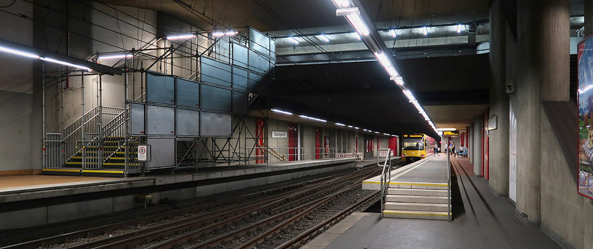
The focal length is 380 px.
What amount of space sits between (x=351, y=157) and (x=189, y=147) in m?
19.2

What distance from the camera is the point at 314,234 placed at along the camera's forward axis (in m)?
8.55

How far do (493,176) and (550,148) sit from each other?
22.3ft

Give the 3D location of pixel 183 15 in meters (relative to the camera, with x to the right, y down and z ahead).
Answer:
(-5.64, -5.41, 18.90)

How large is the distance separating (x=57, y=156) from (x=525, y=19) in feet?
49.1

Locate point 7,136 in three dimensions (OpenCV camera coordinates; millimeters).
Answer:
(-9027, 368, 11921)

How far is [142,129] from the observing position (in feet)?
40.9

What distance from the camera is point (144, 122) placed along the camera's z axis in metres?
12.5

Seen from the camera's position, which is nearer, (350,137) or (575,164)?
(575,164)

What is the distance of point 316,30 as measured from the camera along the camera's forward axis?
88.2 feet

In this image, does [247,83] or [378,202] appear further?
[247,83]

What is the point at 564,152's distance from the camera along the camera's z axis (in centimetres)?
608

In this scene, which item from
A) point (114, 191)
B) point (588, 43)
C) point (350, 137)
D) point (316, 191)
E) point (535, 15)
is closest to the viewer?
point (588, 43)

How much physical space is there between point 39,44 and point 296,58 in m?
25.9

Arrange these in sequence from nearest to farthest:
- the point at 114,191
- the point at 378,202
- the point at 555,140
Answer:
the point at 555,140, the point at 114,191, the point at 378,202

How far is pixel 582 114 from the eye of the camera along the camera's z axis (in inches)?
205

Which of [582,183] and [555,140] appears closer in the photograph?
[582,183]

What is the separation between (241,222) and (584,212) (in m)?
7.11

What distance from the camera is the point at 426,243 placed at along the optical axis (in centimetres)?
659

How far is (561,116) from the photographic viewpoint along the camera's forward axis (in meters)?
6.95

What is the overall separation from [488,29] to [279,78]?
1576 cm

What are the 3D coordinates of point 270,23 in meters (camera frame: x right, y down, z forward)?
(-1.47, -5.75, 21.56)

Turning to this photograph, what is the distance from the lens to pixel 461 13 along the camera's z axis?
67.4 ft
